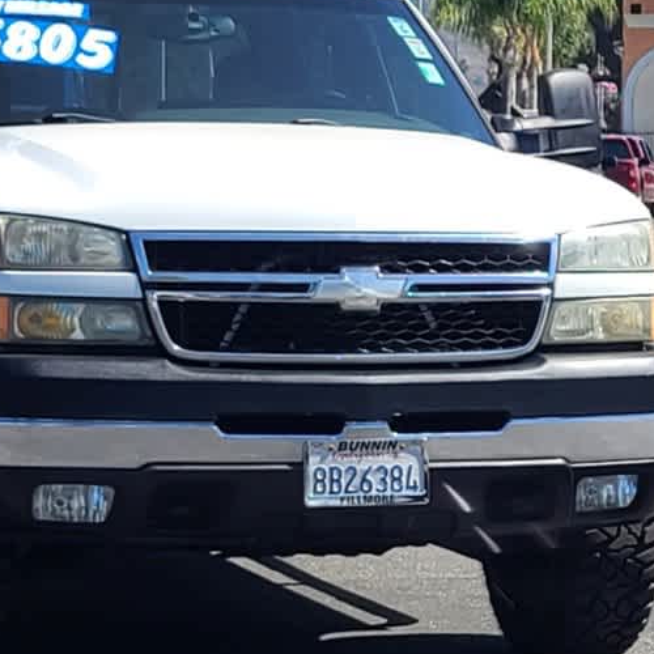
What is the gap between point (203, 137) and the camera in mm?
7745

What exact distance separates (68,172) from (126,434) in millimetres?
801

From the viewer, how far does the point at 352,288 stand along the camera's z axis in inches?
277

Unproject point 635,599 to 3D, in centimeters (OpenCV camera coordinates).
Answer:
(87, 77, 779)

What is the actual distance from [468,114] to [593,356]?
1638mm

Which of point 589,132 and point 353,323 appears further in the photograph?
point 589,132

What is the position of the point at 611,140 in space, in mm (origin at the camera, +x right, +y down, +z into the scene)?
(4547, -2982, 44533)

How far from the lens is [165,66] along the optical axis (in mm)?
8455

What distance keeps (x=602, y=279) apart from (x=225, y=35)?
6.01 feet

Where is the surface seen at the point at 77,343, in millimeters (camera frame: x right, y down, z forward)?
(-619, 41, 6982)

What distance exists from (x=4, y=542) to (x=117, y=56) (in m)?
1.84

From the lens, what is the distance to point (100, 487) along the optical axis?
6899 millimetres

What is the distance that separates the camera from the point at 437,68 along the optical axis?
8.90 metres

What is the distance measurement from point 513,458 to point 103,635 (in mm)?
1837

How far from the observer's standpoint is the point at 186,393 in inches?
272

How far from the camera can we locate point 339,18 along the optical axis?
29.4 ft

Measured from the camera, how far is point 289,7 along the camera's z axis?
8.90 meters

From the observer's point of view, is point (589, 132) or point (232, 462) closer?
point (232, 462)

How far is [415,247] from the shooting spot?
7.13 meters

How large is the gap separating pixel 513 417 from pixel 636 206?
861 mm
